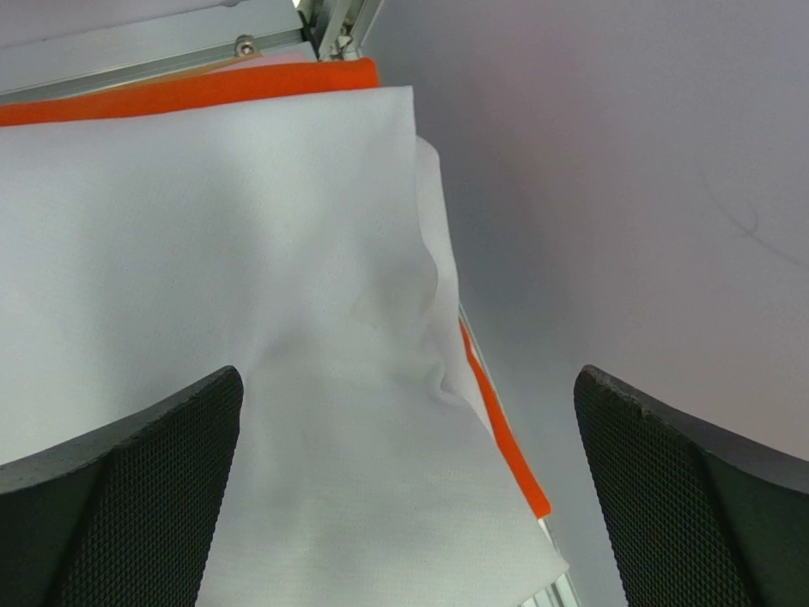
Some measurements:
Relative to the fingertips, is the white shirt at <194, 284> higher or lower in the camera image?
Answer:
higher
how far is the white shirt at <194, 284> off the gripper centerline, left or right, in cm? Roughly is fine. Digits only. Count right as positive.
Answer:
-7
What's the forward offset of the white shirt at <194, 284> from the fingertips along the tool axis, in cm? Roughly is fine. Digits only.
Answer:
4
